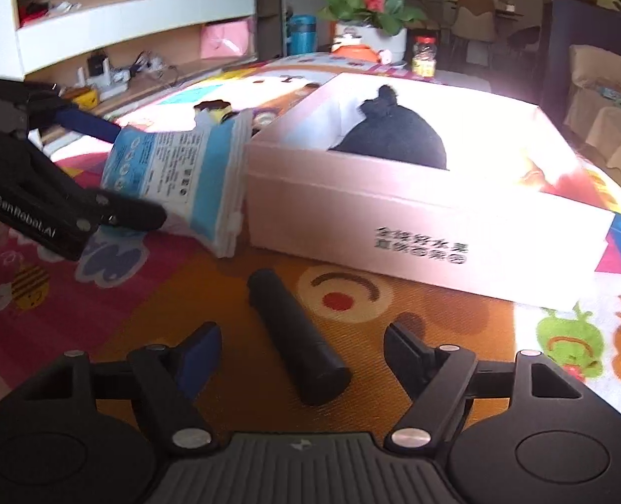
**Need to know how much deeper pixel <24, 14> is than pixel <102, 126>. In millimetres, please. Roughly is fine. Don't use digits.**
Six hundred ninety-nine millimetres.

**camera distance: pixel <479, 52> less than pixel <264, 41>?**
No.

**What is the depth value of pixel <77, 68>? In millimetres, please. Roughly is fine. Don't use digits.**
One thousand five hundred four millimetres.

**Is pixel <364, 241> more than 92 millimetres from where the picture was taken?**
Yes.

